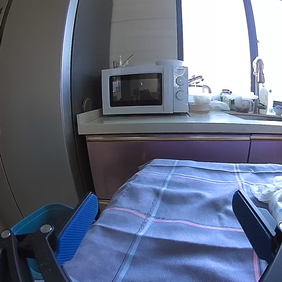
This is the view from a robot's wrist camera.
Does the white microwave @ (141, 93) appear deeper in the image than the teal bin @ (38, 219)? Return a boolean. True
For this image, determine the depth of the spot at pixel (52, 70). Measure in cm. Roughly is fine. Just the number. 54
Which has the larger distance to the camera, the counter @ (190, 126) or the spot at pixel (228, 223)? counter @ (190, 126)
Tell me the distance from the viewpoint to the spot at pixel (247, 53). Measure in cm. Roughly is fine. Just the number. 108
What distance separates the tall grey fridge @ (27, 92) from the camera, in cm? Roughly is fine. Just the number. 58
